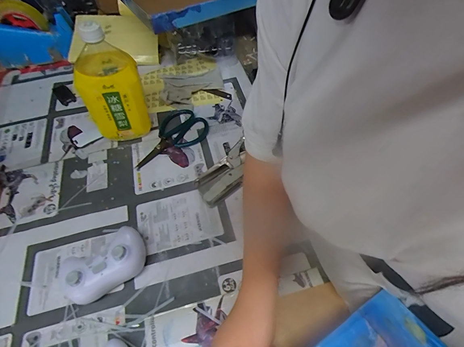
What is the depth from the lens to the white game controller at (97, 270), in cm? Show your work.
Edge pixels: (61, 289), (144, 242)
Actual span across the view ≈ 13.0 cm
Span in pixels = √((144 − 61)² + (289 − 242)²) = 95 px
Focal length ≈ 260 px
Distance = focal length × actual span ÷ span in pixels = 260 × 13.0 ÷ 95 = 35.6 cm
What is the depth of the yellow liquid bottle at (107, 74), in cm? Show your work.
Edge pixels: (89, 21), (122, 141)
Actual span across the view ≈ 21.3 cm
Span in pixels = √((122 − 89)² + (141 − 21)²) = 124 px
Distance = focal length × actual span ÷ span in pixels = 260 × 21.3 ÷ 124 = 44.7 cm
